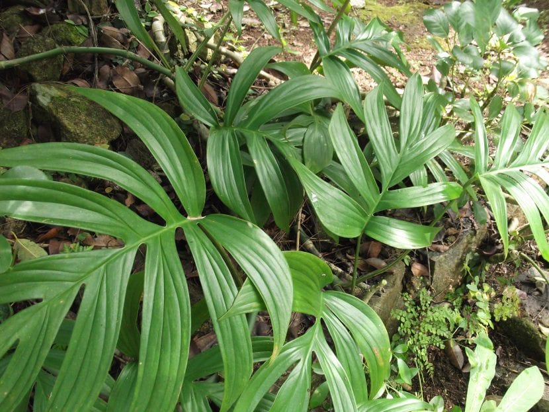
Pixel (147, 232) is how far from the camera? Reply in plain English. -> Estimated at 82.8 centimeters.
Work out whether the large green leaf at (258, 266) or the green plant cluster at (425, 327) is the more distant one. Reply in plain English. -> The green plant cluster is the more distant one.
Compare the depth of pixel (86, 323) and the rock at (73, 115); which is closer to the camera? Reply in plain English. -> Pixel (86, 323) is closest.
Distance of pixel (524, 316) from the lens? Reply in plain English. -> 137.6 centimeters from the camera.
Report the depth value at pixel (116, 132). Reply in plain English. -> It's about 123.4 centimeters away.
